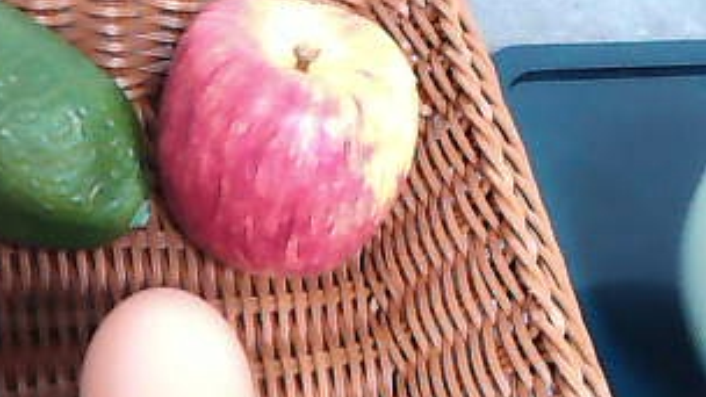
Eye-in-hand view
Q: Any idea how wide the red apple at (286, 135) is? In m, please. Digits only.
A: 0.067
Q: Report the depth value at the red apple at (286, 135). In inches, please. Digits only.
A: 10.3
